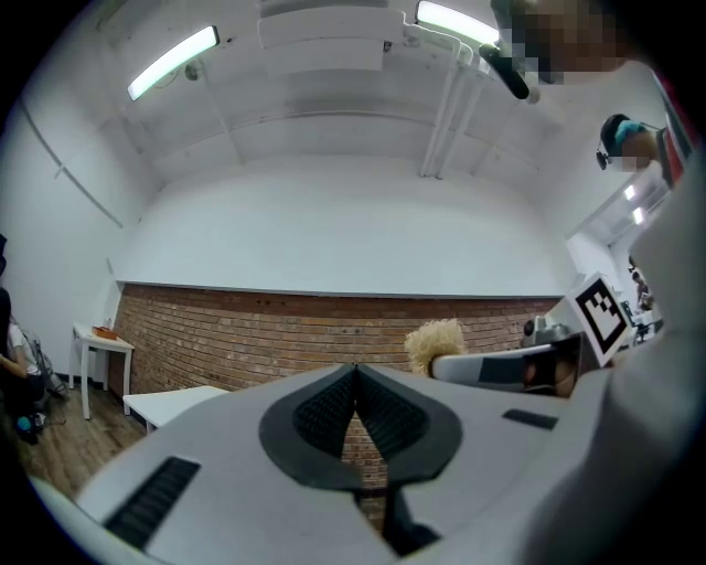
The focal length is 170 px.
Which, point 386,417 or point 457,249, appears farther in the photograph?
point 457,249

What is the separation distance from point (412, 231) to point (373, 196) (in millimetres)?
484

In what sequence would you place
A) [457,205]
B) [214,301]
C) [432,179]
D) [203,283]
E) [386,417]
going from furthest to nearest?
[432,179] > [457,205] > [214,301] > [203,283] > [386,417]

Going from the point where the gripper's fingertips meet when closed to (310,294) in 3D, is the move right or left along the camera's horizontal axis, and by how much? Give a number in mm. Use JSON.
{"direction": "left", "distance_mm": 289}

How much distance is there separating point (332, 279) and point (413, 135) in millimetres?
1865

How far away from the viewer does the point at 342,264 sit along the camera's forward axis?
112.7 cm

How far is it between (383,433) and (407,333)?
1.12 meters

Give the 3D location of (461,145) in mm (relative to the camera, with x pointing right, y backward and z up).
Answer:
(1297, -1446, 1637)

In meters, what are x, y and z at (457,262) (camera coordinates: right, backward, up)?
(0.812, -1.174, 0.154)

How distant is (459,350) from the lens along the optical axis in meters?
0.13

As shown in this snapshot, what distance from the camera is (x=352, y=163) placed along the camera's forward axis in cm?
161.7

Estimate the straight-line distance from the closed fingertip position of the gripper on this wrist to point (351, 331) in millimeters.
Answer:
1023

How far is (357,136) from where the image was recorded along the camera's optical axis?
1521mm

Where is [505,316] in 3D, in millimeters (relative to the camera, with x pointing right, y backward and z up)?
(1341, -1147, -303)

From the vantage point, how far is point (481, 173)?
67.60 inches

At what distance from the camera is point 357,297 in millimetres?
1184

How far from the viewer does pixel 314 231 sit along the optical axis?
1.23 meters

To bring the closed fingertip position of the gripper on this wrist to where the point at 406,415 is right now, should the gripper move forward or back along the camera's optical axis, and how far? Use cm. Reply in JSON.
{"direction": "back", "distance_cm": 5.1}

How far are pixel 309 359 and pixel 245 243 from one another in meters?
1.01

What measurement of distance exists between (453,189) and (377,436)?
84.40 inches

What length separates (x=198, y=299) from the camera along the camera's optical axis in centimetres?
113.0

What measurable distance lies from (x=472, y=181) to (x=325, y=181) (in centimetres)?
180.2

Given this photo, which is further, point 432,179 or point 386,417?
point 432,179

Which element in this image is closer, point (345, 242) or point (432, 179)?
point (345, 242)

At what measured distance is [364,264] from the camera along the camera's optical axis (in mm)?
1132

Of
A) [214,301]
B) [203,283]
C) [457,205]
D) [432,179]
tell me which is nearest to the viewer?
[203,283]

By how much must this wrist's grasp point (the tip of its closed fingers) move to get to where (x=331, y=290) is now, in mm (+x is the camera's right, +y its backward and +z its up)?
(-146, -942, -4)
